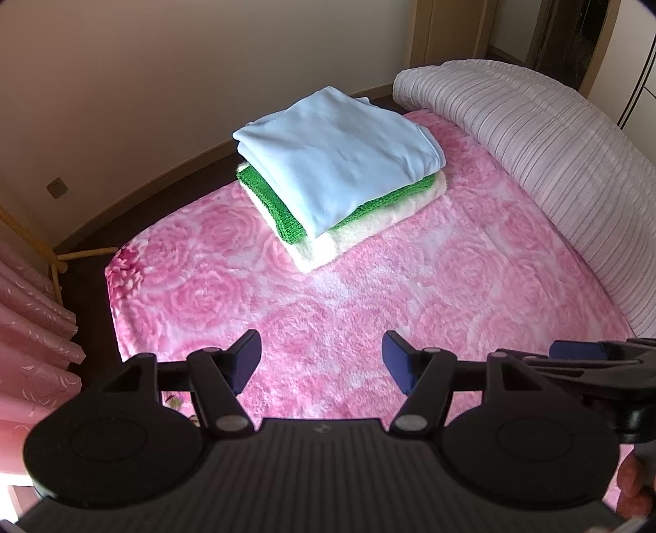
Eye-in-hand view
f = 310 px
[INFO] the beige wall at pixel column 123, row 82 vs the rolled striped quilt at pixel column 545, row 144 closest: rolled striped quilt
[INFO] the cream towel at pixel column 369, row 230 vs the light blue garment at pixel column 336, row 160 closest: light blue garment
[INFO] pixel column 523, row 194 vs pixel column 287, row 311 closest: pixel column 287, row 311
[INFO] pixel column 469, row 208 vs pixel column 67, row 217 closest: pixel column 469, row 208
[INFO] camera range to the green knit at pixel column 287, row 217 (cm): 42.1
